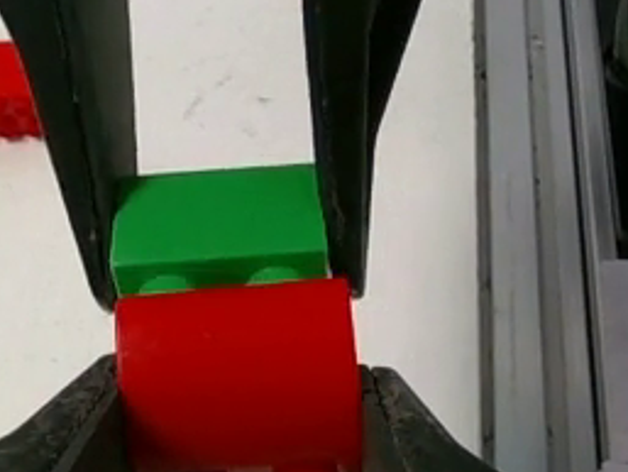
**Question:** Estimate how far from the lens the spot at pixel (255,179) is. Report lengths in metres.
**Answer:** 0.150 metres.

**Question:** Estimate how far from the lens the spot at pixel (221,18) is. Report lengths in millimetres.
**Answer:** 529 millimetres.

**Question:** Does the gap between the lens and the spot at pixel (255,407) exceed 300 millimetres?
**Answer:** No.

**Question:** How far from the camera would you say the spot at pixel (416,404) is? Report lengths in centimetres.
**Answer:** 12.3 centimetres.

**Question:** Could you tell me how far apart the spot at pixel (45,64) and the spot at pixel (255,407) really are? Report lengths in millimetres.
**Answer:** 58 millimetres.

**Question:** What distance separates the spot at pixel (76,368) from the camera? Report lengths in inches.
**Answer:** 16.5 inches.

